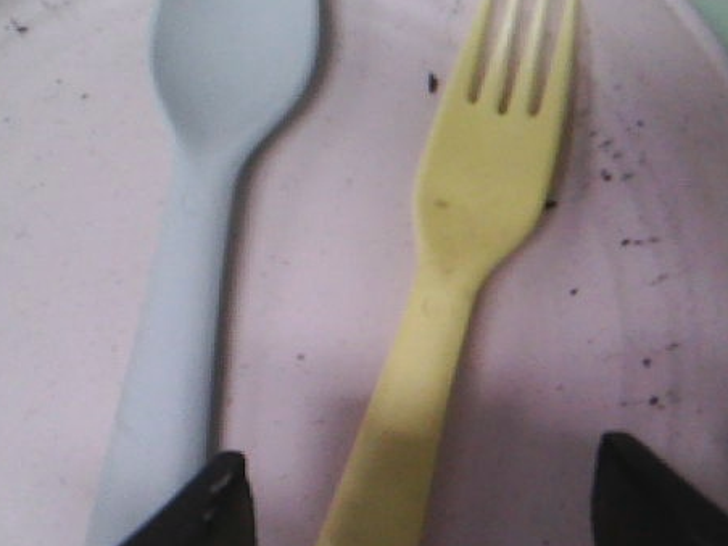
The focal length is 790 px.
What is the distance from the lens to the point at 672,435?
0.466 ft

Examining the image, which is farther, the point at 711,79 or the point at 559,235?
the point at 559,235

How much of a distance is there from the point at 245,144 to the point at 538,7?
0.06 meters

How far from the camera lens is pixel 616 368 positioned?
5.85 inches

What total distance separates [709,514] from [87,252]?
0.12 metres

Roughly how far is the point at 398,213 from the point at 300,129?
0.03 meters

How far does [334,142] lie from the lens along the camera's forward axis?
0.16 m

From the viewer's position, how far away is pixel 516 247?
14.5 cm

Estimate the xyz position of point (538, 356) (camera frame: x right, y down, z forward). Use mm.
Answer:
(34, 16, 151)

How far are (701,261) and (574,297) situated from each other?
2.4 centimetres

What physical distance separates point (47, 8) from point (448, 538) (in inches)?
5.20

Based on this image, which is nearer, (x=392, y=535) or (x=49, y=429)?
(x=392, y=535)

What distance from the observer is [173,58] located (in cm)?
16.1

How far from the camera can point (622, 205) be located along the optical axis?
15.1 centimetres

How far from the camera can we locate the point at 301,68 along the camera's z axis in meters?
0.16

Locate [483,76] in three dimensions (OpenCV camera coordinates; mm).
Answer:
(23, -38, 152)

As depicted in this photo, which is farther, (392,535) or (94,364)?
(94,364)

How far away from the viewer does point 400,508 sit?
5.34 inches

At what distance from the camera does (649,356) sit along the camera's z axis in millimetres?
147

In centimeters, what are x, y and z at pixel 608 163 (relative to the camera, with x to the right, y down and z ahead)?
(4.7, -2.1, 15.2)

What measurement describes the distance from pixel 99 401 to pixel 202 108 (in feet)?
0.20
